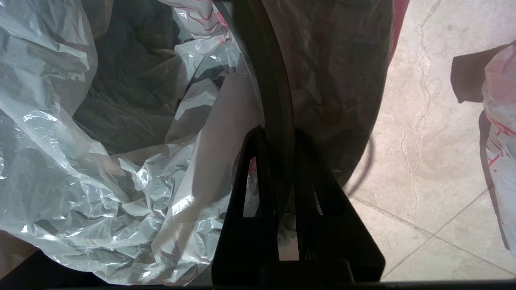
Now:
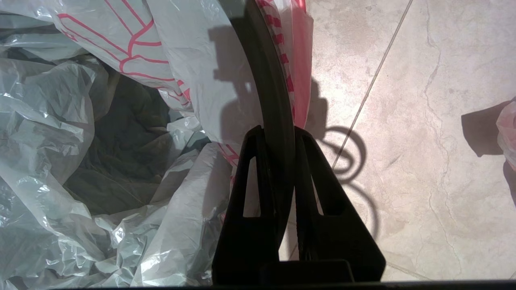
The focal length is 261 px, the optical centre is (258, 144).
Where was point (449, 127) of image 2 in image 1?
[438, 69]
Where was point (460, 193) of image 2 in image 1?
[433, 138]
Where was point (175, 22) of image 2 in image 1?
out of view
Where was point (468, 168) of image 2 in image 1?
[446, 113]
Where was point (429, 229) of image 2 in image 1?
[396, 169]
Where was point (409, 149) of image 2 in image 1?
[393, 89]
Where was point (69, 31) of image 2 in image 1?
out of view
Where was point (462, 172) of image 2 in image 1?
[440, 117]
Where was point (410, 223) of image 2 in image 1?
[380, 162]
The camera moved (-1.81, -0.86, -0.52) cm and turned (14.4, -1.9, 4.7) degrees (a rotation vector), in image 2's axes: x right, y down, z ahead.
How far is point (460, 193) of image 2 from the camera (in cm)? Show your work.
In image 1: (433, 138)
Lens distortion: small
With the camera's turn undone = (433, 138) rotated by (-14.4, 1.9, -4.7) degrees = (451, 190)
Parallax in x = 451 - 460 = -9 px, too small to triangulate
Depth ≈ 34.6 cm
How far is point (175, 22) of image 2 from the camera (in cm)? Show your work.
In image 1: out of view, so can't triangulate
Depth ≈ 11.9 cm
